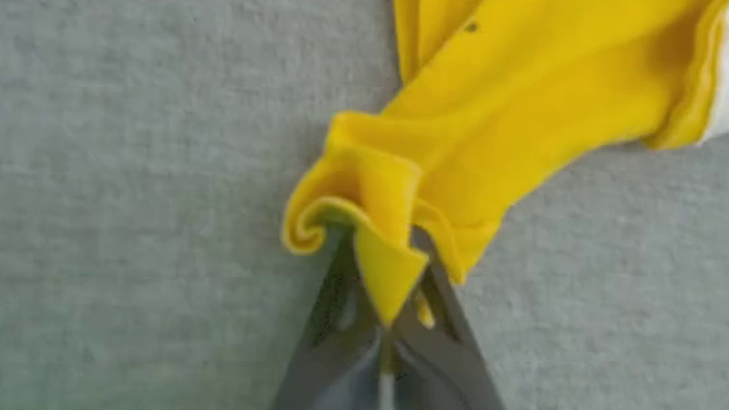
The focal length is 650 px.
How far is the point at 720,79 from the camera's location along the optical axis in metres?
0.133

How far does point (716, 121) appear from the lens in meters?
0.136

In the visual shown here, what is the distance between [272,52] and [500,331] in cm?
6.7

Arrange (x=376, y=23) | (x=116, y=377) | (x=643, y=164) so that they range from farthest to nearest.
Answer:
1. (x=643, y=164)
2. (x=376, y=23)
3. (x=116, y=377)

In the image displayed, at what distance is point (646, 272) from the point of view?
139mm

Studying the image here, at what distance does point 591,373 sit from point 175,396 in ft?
0.264

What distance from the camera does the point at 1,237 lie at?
93 millimetres

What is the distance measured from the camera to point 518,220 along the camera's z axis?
0.420 ft

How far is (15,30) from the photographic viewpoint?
99 mm

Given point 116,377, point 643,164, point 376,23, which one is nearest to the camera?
point 116,377

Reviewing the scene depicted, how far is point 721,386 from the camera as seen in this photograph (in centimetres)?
14.3

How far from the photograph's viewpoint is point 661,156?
147 mm

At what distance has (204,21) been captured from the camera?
0.111m

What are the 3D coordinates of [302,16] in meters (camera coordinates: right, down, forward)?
(-0.011, -0.035, 0.118)

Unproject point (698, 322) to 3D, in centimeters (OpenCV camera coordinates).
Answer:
(7.4, 2.6, 14.3)

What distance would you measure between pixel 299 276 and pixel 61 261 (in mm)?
37

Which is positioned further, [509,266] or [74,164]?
[509,266]

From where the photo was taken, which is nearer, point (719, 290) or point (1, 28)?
point (1, 28)

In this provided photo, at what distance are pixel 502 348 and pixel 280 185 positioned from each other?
0.052m

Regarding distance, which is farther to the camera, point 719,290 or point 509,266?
point 719,290

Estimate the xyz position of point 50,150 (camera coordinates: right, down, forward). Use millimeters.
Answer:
(-48, -8, 98)

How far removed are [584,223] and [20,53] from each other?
10.9 centimetres
